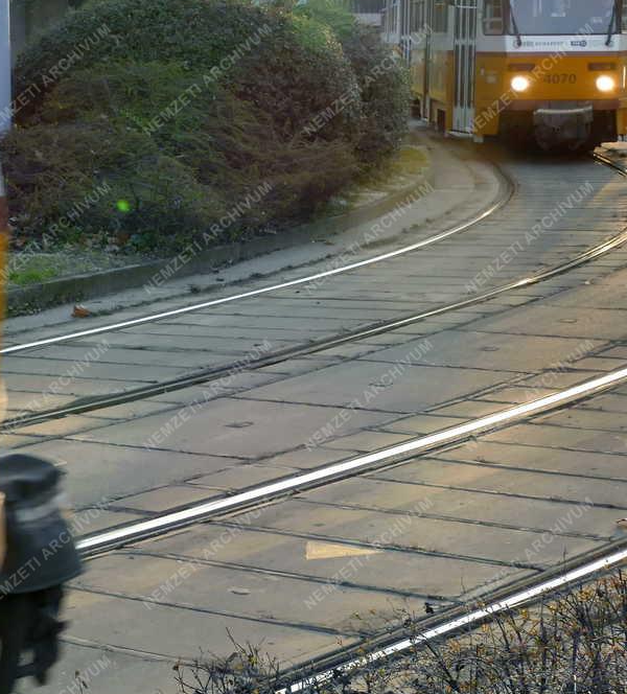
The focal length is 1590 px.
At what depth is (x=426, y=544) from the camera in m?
5.97

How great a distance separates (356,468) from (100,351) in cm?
314

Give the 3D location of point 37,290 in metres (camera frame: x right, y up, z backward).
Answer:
(-1.98, 0.41, -11.40)

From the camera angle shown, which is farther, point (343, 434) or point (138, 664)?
point (343, 434)

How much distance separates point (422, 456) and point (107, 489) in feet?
4.74

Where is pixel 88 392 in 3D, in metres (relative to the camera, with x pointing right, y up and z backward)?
(-1.21, -0.24, -8.54)

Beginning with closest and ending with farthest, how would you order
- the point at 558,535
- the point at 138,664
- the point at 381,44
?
the point at 138,664, the point at 558,535, the point at 381,44

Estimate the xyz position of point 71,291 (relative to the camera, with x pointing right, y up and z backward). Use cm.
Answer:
(-179, 41, -1176)

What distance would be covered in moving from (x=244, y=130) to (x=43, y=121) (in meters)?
2.06

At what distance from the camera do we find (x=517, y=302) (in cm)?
1115

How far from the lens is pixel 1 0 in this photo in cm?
1509

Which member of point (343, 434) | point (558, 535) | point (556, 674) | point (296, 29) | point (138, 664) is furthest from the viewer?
point (296, 29)

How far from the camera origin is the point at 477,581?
554cm

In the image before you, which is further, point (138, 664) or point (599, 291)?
point (599, 291)

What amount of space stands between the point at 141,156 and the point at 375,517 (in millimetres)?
8407

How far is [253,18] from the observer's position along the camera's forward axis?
16.5 metres

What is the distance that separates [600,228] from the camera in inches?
593

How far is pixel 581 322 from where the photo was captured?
10364 mm

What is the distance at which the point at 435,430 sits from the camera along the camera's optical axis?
7665 millimetres

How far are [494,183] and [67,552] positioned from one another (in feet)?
54.6

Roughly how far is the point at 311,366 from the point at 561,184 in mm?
10882

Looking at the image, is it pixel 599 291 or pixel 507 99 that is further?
pixel 507 99

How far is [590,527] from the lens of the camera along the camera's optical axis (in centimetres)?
614
